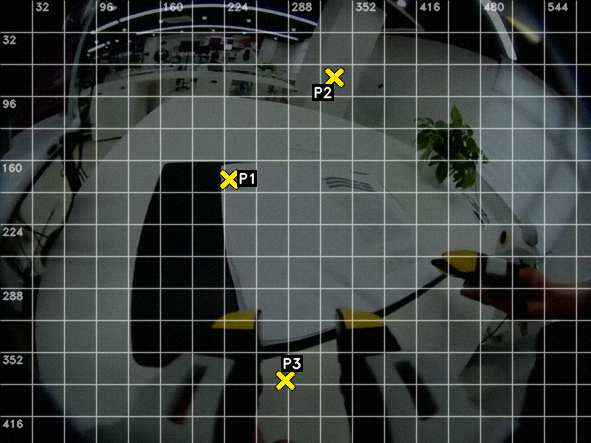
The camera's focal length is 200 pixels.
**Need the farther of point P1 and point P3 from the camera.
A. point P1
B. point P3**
A

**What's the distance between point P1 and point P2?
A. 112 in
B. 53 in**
A

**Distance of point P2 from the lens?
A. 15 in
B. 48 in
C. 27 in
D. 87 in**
D

